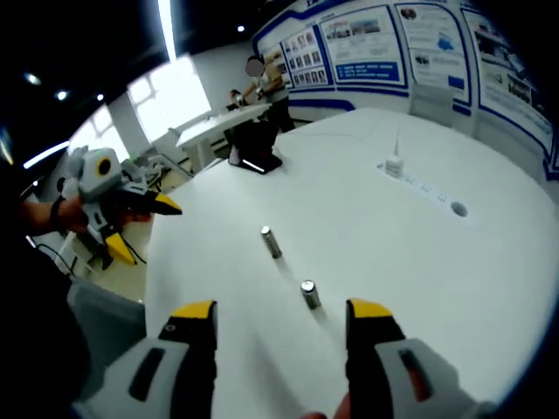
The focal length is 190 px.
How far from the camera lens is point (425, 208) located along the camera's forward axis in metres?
0.254

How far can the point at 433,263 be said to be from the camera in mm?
184

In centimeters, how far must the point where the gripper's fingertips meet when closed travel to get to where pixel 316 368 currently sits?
10.8

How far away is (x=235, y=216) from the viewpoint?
38.1cm

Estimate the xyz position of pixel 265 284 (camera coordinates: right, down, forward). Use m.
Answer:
(-0.024, 0.095, 0.244)

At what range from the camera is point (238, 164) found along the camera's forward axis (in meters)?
0.568

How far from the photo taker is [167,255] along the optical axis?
0.345 meters

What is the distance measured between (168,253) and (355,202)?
0.406 m

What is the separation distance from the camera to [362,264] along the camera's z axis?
8.90 inches

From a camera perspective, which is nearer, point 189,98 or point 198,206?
point 198,206

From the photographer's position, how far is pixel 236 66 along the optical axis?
124.20 inches

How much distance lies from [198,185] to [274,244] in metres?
0.441

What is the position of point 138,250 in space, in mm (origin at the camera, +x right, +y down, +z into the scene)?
(-1806, 423, 1757)

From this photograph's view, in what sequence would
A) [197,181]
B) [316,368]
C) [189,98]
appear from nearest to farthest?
[316,368], [197,181], [189,98]

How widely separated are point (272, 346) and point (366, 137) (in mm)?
606

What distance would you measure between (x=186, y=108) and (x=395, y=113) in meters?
4.129

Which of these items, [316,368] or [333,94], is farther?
[333,94]

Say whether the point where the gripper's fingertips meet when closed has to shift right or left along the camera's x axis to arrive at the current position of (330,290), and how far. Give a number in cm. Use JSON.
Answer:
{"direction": "right", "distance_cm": 5.7}

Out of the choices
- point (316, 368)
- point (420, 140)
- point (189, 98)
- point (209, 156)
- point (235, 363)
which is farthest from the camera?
point (189, 98)

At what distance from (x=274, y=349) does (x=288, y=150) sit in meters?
0.542

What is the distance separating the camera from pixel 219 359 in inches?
6.69

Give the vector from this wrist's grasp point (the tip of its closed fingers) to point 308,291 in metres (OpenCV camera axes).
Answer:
(0.022, 0.011, 0.041)

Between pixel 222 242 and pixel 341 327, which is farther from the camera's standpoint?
pixel 222 242

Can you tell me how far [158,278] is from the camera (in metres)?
0.300

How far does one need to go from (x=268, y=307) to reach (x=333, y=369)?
0.115 meters

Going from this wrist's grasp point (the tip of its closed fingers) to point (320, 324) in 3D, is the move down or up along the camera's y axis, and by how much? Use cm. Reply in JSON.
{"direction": "down", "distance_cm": 6.3}

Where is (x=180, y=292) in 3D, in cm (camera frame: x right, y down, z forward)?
(-17.6, 13.2, 26.3)
